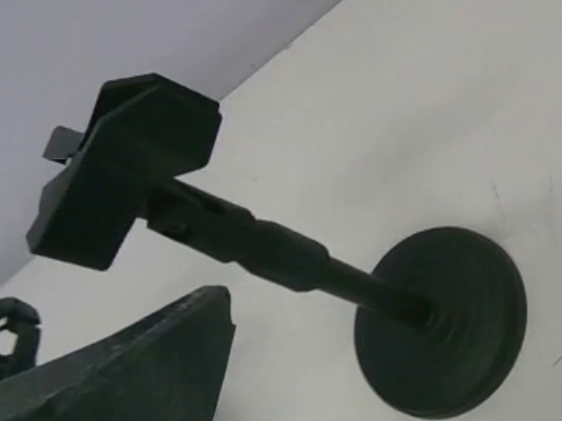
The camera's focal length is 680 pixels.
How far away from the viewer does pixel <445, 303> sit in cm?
It's roughly 36.8 cm from the lens.
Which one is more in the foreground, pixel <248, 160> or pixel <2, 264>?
The closer one is pixel <248, 160>.
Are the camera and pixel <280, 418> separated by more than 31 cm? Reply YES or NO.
YES
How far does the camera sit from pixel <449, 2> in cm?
The camera is 47.0 cm from pixel <449, 2>.
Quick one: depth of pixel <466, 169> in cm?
40.7 cm or so.
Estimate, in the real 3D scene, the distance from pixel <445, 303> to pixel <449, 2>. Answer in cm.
Close to 22.6 cm.
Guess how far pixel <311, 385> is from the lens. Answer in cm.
Roughly 43.6 cm from the viewpoint.
